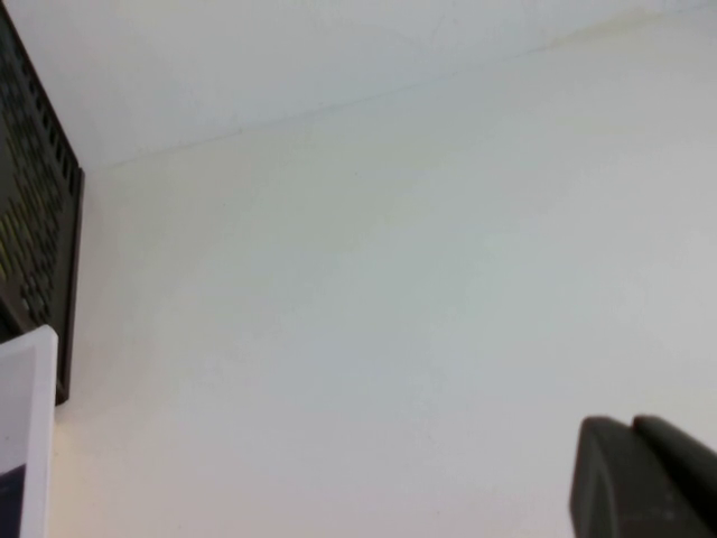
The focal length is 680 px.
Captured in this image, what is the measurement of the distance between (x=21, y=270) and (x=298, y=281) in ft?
0.494

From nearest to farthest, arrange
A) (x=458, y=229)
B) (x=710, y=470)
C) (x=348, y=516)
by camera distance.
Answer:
(x=710, y=470)
(x=348, y=516)
(x=458, y=229)

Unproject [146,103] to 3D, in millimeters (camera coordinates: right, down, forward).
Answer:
(-166, -143, 541)

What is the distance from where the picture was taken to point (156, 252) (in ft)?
1.506

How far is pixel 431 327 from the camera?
36.9cm

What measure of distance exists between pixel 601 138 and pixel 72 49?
15.29 inches

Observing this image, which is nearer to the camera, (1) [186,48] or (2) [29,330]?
(2) [29,330]

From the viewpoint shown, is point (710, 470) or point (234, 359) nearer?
point (710, 470)

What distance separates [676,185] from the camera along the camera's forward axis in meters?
0.431

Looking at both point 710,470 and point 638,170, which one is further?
point 638,170

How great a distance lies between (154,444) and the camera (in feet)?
1.100

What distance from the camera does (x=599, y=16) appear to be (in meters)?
0.613

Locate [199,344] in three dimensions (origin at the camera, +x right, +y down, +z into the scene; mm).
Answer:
(-88, 34, 385)

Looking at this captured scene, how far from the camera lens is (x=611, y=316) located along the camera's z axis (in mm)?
355

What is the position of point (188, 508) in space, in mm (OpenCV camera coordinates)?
(-75, 100, 306)

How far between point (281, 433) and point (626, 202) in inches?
10.14

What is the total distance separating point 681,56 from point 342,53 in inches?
11.03

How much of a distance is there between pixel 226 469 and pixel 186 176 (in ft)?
0.925

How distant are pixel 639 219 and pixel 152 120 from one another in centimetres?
37.3

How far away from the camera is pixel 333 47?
0.557m

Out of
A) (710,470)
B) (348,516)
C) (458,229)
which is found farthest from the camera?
(458,229)

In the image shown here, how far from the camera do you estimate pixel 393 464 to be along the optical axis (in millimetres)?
308

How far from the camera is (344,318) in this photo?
38.4 cm
